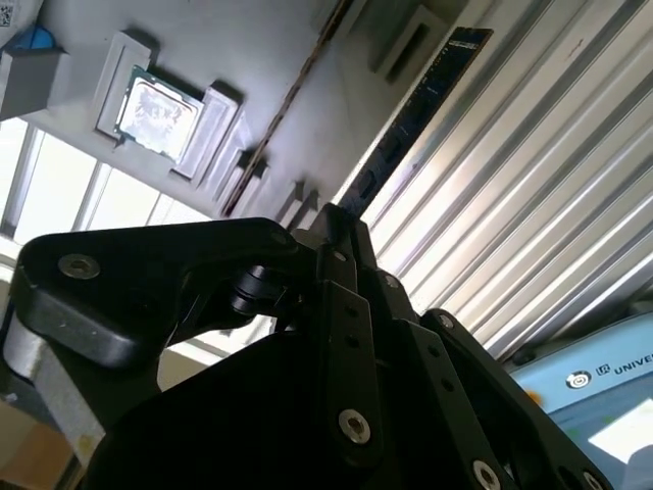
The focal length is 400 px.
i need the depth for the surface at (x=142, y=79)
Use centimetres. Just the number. 20.0
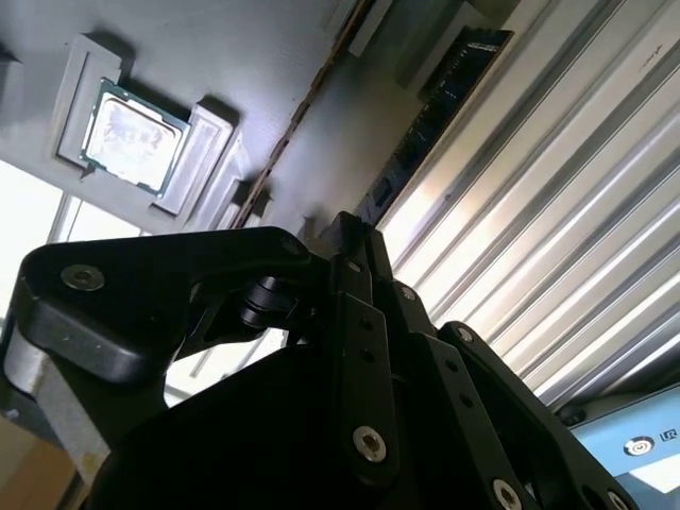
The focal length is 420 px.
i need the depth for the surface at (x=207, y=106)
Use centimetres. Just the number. 17.3
